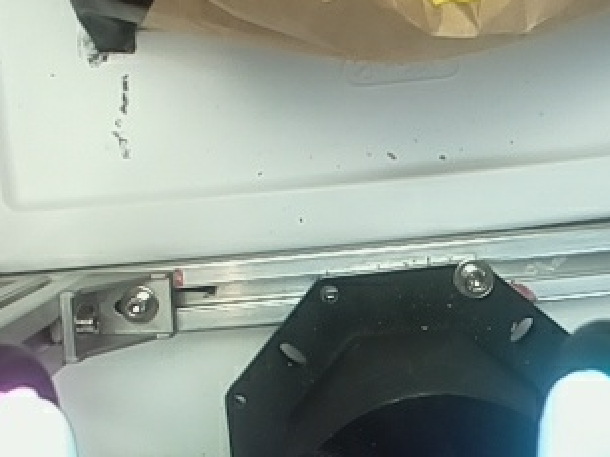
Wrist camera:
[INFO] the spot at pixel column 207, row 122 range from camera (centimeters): 30.9
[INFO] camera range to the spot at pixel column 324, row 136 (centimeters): 30.6
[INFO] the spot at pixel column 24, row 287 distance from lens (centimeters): 32.4
